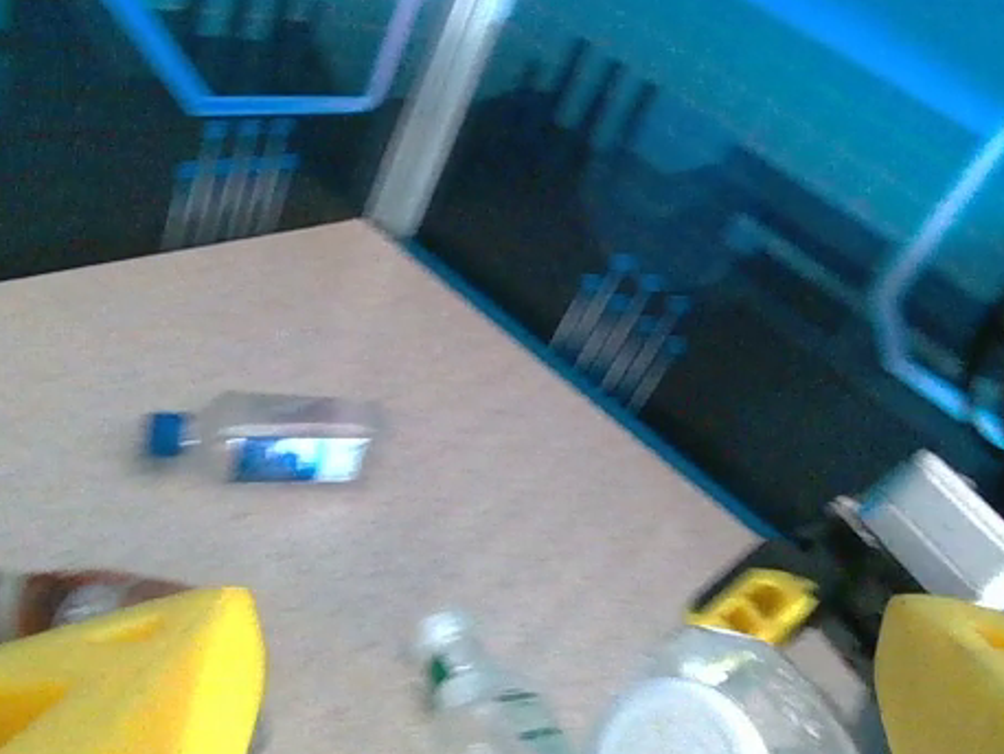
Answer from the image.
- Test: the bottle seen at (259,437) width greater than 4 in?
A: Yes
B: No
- B
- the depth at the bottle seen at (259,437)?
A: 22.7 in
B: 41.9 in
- A
